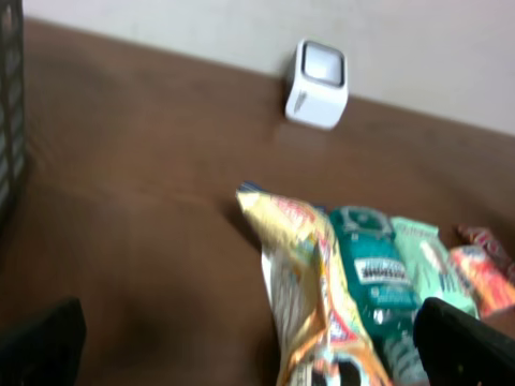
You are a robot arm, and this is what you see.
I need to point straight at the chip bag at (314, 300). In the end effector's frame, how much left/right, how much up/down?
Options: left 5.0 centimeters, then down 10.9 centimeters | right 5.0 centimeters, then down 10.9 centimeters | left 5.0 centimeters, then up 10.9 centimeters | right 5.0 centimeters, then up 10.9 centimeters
right 5.0 centimeters, then down 10.9 centimeters
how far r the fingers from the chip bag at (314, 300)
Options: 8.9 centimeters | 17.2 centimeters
17.2 centimeters
